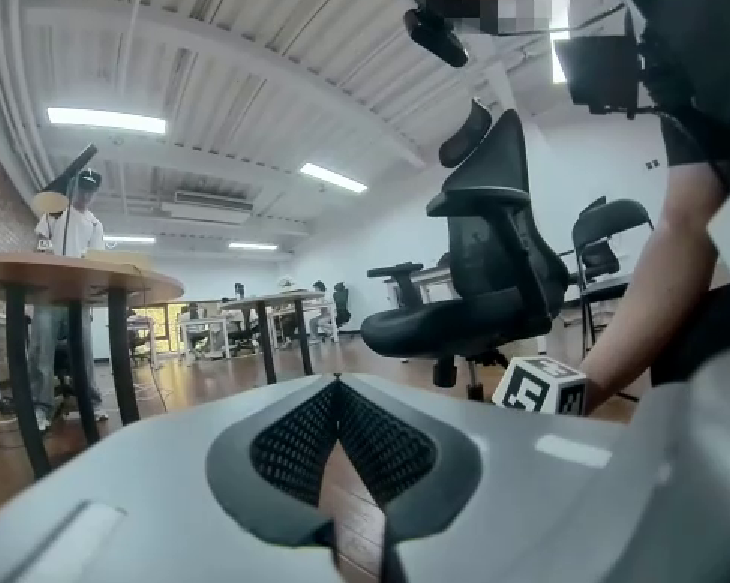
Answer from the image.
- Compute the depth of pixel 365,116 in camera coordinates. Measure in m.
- 2.055m
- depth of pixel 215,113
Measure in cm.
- 164.9cm
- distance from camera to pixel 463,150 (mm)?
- 764mm
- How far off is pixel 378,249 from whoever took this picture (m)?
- 3.897m
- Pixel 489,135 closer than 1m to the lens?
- yep
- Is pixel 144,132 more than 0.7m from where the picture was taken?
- yep
